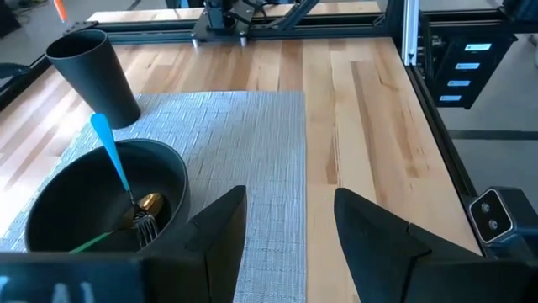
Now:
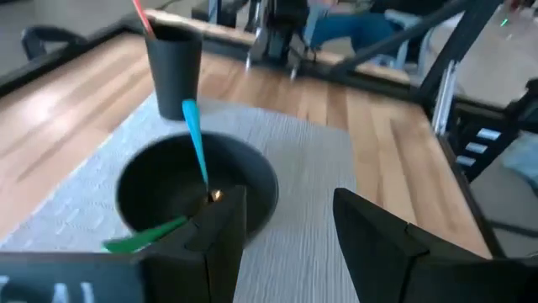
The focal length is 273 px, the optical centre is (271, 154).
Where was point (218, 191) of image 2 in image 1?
[151, 194]
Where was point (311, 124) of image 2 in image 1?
[260, 93]
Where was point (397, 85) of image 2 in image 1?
[359, 21]
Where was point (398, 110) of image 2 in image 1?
[362, 49]
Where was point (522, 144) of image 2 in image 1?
out of view
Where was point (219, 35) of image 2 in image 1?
[164, 22]
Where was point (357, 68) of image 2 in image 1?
[312, 13]
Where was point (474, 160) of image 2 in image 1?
[469, 79]
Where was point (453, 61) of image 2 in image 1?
out of view
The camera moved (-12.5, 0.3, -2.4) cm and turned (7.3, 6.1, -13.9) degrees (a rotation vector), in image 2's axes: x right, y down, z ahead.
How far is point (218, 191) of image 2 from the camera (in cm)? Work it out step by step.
Same point in image 1: (151, 194)
Lens distortion: small
Corrected for the turn = (151, 194) rotated by (-7.3, -6.1, 13.9) degrees = (101, 197)
Parallax in x = 101 − 218 = -117 px
Pixels from centre = 101 − 271 = -170 px
Depth = (focal length × move right − pixels from centre × move ahead) / parallax = (273 × (-12.5) − (-170) × (-2.4)) / (-117) = (-3412.5 − 408) / (-117) = -3820.5 / (-117) = 32.7 cm
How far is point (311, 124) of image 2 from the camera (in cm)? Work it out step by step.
Same point in image 1: (260, 93)
Lens distortion: small
Corrected for the turn = (260, 93) rotated by (-7.3, -6.1, 13.9) degrees = (242, 124)
Parallax in x = 242 − 311 = -69 px
Pixels from centre = 242 − 271 = -29 px
Depth = (focal length × move right − pixels from centre × move ahead) / parallax = (273 × (-12.5) − (-29) × (-2.4)) / (-69) = (-3412.5 − 69.6) / (-69) = -3482.1 / (-69) = 50.5 cm
